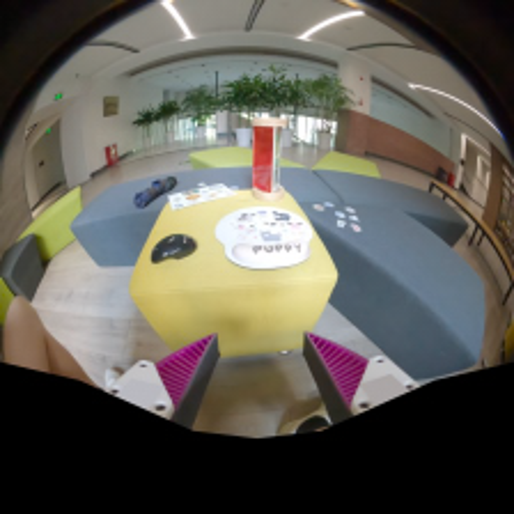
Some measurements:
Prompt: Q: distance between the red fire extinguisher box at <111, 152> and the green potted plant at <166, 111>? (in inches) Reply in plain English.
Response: A string stretched from the red fire extinguisher box at <111, 152> to the green potted plant at <166, 111> would measure 87.0 inches.

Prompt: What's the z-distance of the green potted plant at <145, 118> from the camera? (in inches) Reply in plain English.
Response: The green potted plant at <145, 118> sits 172.4 inches from the camera.

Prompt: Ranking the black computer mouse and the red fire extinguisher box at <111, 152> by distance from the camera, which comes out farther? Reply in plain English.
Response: As for the black computer mouse and the red fire extinguisher box at <111, 152>, the farther away is the red fire extinguisher box.

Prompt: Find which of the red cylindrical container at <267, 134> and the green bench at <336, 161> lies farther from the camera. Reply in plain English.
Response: In terms of distance to the camera, between the red cylindrical container at <267, 134> and the green bench at <336, 161> the larger belongs to the green bench.

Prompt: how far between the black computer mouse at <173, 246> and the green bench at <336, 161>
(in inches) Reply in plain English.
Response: The black computer mouse at <173, 246> and the green bench at <336, 161> are 55.3 inches apart.

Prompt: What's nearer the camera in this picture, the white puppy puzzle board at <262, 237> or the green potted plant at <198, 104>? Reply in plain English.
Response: Of the white puppy puzzle board at <262, 237> and the green potted plant at <198, 104>, the shallower in depth is the white puppy puzzle board.

